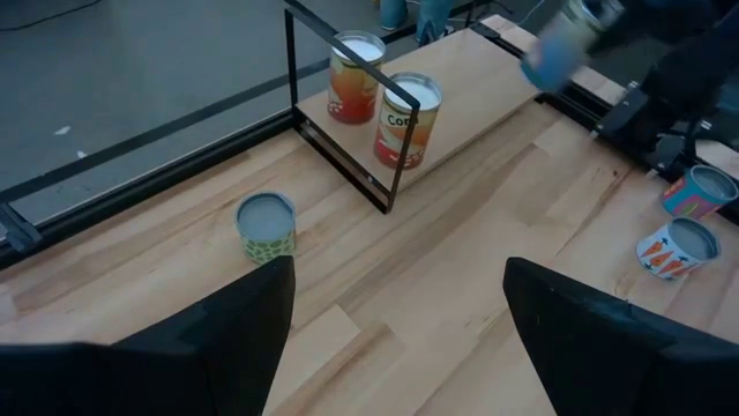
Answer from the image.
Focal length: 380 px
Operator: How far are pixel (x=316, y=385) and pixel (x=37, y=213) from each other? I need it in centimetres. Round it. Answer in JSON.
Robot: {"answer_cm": 154}
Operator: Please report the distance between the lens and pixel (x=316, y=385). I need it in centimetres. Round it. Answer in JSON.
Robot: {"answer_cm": 37}
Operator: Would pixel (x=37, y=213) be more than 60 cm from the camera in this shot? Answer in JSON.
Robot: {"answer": true}
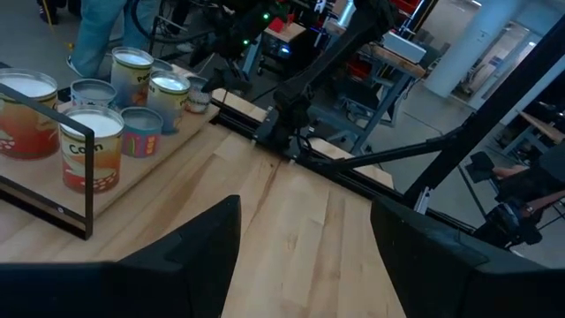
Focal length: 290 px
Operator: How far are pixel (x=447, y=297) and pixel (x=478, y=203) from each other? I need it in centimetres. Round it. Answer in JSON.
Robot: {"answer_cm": 369}
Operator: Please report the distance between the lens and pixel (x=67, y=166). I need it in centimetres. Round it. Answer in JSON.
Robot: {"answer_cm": 36}
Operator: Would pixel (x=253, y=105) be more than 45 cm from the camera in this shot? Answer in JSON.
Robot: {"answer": true}
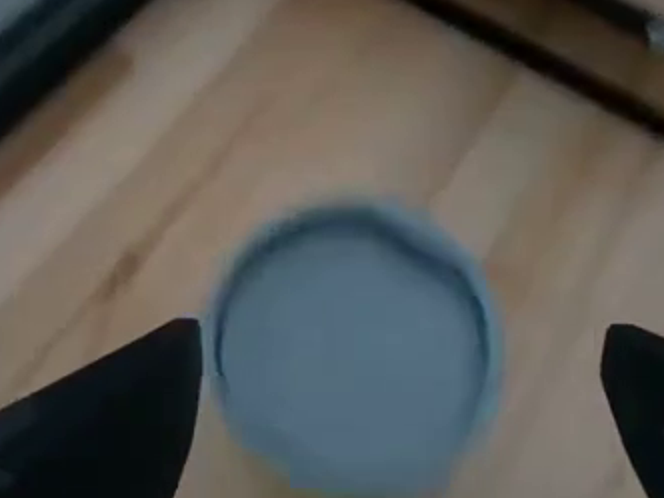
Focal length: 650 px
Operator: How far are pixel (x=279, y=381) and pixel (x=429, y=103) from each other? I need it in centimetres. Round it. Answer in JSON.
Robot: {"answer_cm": 13}
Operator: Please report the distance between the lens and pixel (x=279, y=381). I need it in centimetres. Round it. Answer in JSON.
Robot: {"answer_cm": 14}
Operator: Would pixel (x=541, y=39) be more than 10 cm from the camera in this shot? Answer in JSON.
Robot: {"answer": true}
